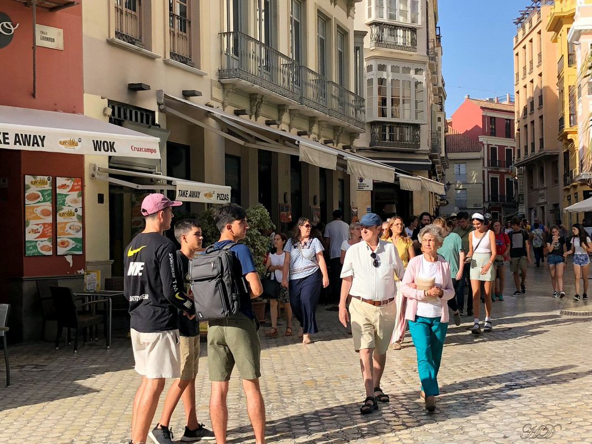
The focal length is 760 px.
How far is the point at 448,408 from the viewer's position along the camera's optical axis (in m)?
6.72

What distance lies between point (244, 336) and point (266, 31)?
50.6 feet

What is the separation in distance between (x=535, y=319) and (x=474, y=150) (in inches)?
2611

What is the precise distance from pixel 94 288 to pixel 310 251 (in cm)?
351

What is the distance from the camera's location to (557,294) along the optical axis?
1742cm

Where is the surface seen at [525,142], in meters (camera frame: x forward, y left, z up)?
(60.53, -18.31, 6.36)

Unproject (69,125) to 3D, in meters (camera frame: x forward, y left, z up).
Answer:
(10.52, 3.14, 1.34)

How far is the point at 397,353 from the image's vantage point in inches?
392

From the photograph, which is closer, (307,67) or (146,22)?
(146,22)

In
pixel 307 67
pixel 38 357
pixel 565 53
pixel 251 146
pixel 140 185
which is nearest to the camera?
pixel 38 357

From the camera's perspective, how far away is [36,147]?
30.2ft

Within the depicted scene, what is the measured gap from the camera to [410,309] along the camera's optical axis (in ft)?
23.1

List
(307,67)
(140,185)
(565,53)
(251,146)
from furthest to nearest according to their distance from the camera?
(565,53) > (307,67) > (251,146) > (140,185)

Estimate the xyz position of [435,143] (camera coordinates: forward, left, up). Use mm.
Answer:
(42812, -7900, 4436)

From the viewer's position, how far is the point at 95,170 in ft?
39.5

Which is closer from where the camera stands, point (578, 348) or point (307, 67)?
point (578, 348)

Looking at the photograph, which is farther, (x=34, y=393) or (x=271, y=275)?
(x=271, y=275)

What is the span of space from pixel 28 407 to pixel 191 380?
2.08 metres

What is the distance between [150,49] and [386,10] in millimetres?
22281

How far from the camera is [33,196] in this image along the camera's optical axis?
11172 millimetres

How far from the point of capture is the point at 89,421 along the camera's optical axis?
6359mm

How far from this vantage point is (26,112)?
35.3 ft

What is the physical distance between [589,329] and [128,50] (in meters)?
9.00
